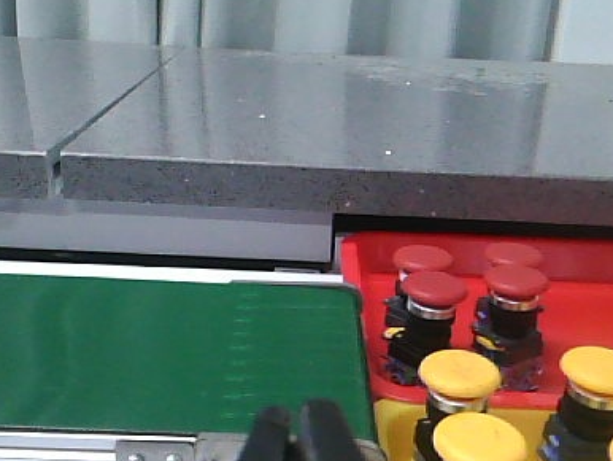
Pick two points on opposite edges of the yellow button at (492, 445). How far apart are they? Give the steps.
Real size ≈ 3.6 cm
Opposite edges: (435, 439), (524, 449)
Apparent size = √((524 - 435)² + (449 - 439)²) = 90 px
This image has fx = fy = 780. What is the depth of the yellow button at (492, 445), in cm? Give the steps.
Depth = focal length · real size / apparent size = 780 · 3.6 / 90 = 31.2 cm
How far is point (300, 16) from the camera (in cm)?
120.4
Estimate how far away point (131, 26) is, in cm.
118.4
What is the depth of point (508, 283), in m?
0.462
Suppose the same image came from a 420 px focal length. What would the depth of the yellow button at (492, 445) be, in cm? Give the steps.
Depth = focal length · real size / apparent size = 420 · 3.6 / 90 = 16.8 cm
